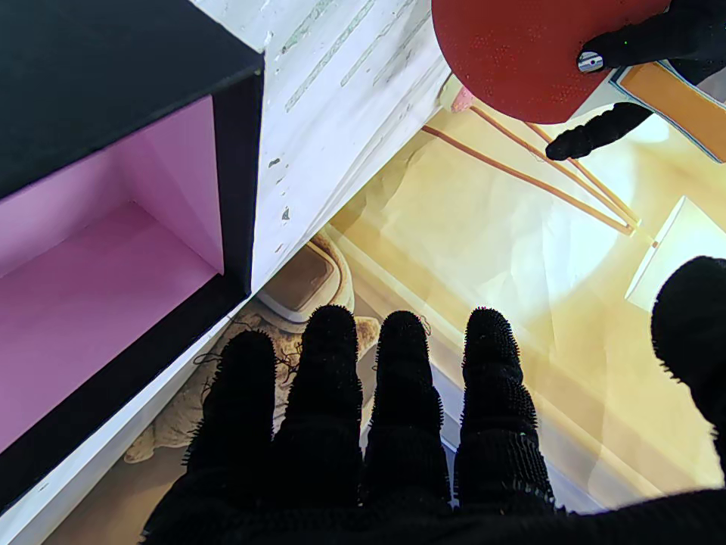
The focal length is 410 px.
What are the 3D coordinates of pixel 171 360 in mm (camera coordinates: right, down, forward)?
(-79, 37, 178)

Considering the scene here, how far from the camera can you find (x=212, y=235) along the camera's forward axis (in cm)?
17.6

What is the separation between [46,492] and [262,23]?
415 mm

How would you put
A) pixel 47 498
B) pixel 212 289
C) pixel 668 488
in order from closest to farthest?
pixel 212 289 < pixel 47 498 < pixel 668 488

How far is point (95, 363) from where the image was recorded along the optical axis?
6.71 inches

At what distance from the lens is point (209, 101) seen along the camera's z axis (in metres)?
0.115

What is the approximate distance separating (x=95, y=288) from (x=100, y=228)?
30 millimetres

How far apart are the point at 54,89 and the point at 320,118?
0.254m

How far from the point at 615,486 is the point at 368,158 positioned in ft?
1.668

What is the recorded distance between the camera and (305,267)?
0.571 meters

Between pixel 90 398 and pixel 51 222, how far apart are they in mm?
74

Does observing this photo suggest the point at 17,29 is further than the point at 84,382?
No

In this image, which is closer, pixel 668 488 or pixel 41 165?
pixel 41 165

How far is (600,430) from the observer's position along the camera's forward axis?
1.690 feet

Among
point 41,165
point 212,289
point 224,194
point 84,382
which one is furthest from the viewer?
point 212,289

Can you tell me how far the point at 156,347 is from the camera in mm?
178

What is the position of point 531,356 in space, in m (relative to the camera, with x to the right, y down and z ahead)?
(0.228, 0.114, 0.542)

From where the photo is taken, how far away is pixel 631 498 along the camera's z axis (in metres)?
0.491

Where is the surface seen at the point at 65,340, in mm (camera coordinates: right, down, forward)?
(-117, 27, 172)

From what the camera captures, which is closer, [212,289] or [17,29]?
[17,29]

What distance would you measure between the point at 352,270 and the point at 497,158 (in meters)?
0.298

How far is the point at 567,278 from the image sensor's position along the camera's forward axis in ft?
1.916

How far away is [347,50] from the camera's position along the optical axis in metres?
0.281
